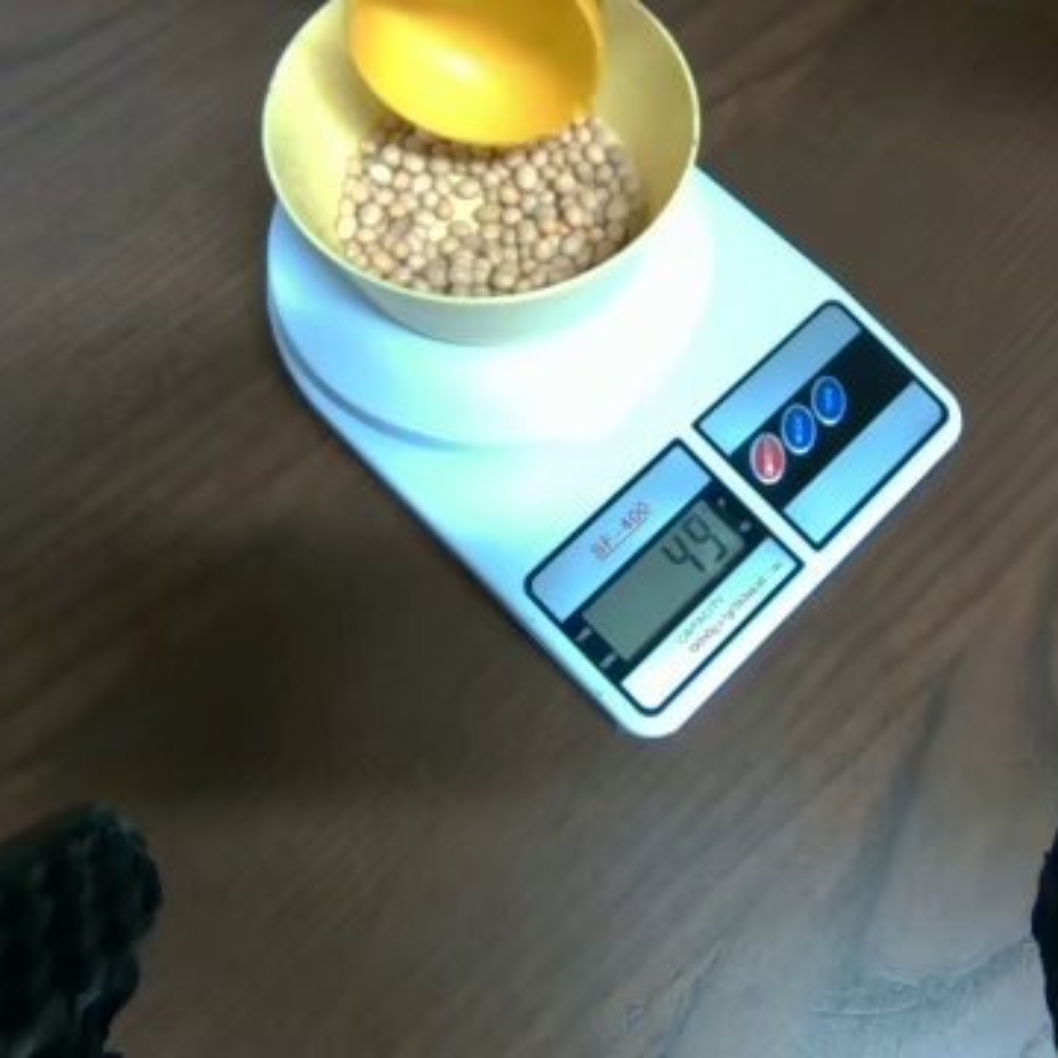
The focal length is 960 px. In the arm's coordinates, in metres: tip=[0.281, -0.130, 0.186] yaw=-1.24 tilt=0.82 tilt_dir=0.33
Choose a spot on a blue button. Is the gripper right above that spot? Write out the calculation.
Blue button: pixel (827, 395)
Where the gripper would land: (593, 885)
Error right in the picture ≈ 0.072 m
Error up in the picture ≈ 0.148 m
Picture right, in the arm's axes = (cos(yaw), sin(yaw)) = (cos(-1.24), sin(-1.24)) = (0.325, -0.946)
Picture up, in the arm's axes = (-sin(yaw), cos(yaw)) = (0.946, 0.325)
Move = error right × picture right + error up × picture up = 0.072 × (0.325, -0.946) + 0.148 × (0.946, 0.325) = (0.163, -0.020) m
Target = tip + move = (0.281, -0.130) + (0.163, -0.020) = (0.444, -0.150) m
Length of the move = √(0.163² + (-0.020)²) = 0.164 m
Lined up (within 0.02 m)? 0.164 ≥ 0.02, so no
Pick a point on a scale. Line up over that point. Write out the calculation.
Scale: pixel (650, 459)
Where the gripper would land: (593, 885)
Error right in the picture ≈ 0.016 m
Error up in the picture ≈ 0.123 m
Picture right, in the arm's axes = (cos(yaw), sin(yaw)) = (cos(-1.24), sin(-1.24)) = (0.325, -0.946)
Picture up, in the arm's axes = (-sin(yaw), cos(yaw)) = (0.946, 0.325)
Move = error right × picture right + error up × picture up = 0.016 × (0.325, -0.946) + 0.123 × (0.946, 0.325) = (0.122, 0.025) m
Target = tip + move = (0.281, -0.130) + (0.122, 0.025) = (0.403, -0.105) m
Length of the move = √(0.122² + 0.025²) = 0.125 m
Lined up before moving (within 0.02 m)? 0.125 ≥ 0.02, so no
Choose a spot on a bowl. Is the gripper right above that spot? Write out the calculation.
Bowl: pixel (324, 113)
Where the gripper would land: (593, 885)
Error right in the picture ≈ -0.083 m
Error up in the picture ≈ 0.214 m
Picture right, in the arm's axes = (cos(yaw), sin(yaw)) = (cos(-1.24), sin(-1.24)) = (0.325, -0.946)
Picture up, in the arm's axes = (-sin(yaw), cos(yaw)) = (0.946, 0.325)
Move = error right × picture right + error up × picture up = -0.083 × (0.325, -0.946) + 0.214 × (0.946, 0.325) = (0.175, 0.148) m
Target = tip + move = (0.281, -0.130) + (0.175, 0.148) = (0.456, 0.018) m
Length of the move = √(0.175² + 0.148²) = 0.229 m
Lined up (within 0.02 m)? 0.229 ≥ 0.02, so no
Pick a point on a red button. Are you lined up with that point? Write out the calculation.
Red button: pixel (768, 454)
Where the gripper would land: (593, 885)
Error right in the picture ≈ 0.052 m
Error up in the picture ≈ 0.127 m
Picture right, in the arm's axes = (cos(yaw), sin(yaw)) = (cos(-1.24), sin(-1.24)) = (0.325, -0.946)
Picture up, in the arm's axes = (-sin(yaw), cos(yaw)) = (0.946, 0.325)
Move = error right × picture right + error up × picture up = 0.052 × (0.325, -0.946) + 0.127 × (0.946, 0.325) = (0.137, -0.008) m
Target = tip + move = (0.281, -0.130) + (0.137, -0.008) = (0.418, -0.138) m
Length of the move = √(0.137² + (-0.008)²) = 0.137 m
Lined up (within 0.02 m)? 0.137 ≥ 0.02, so no
